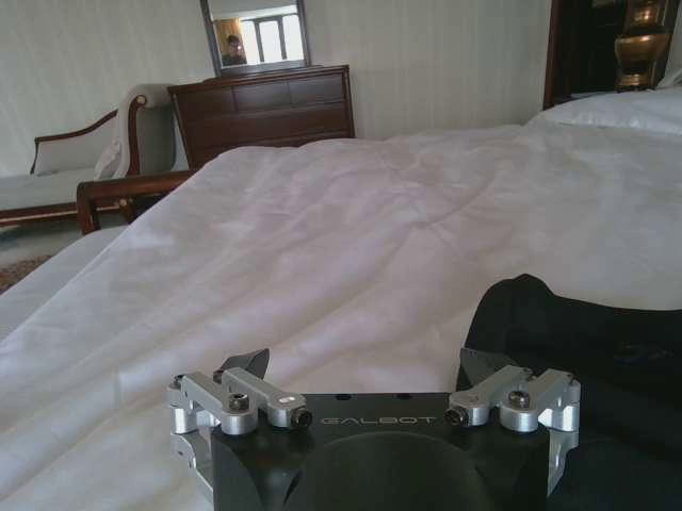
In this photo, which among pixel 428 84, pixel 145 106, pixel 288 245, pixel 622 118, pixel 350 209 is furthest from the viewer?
pixel 428 84

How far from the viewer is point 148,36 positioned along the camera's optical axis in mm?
2912

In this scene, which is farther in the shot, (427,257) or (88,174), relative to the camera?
(88,174)

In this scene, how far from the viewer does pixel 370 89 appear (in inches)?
124.77

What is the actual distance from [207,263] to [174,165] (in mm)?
2868

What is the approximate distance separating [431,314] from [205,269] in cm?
28.4

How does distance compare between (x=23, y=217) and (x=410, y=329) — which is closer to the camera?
(x=410, y=329)

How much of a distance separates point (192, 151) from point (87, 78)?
1031mm

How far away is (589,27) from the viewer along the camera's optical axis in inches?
114.85

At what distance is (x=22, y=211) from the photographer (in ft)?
8.417

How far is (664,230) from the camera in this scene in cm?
48.4

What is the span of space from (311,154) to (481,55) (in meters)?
2.603

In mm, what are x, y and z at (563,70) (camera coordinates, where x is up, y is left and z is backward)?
(1409, -1627, -3075)

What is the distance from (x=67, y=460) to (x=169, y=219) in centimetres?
50.2

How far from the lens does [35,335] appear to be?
0.387m

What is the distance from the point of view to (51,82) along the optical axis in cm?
297.1

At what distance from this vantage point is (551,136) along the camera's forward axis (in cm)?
103.0

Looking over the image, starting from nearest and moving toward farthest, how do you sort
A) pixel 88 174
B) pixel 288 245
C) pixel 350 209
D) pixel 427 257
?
pixel 427 257
pixel 288 245
pixel 350 209
pixel 88 174

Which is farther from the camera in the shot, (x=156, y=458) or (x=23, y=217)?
(x=23, y=217)

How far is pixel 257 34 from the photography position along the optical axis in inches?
115.60

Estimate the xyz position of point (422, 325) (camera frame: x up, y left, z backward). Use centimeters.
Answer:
(-5.3, -6.6, -35.0)

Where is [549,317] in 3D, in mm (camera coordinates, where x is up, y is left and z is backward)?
(-39, -144, -291)

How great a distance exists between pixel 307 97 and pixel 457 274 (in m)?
2.556
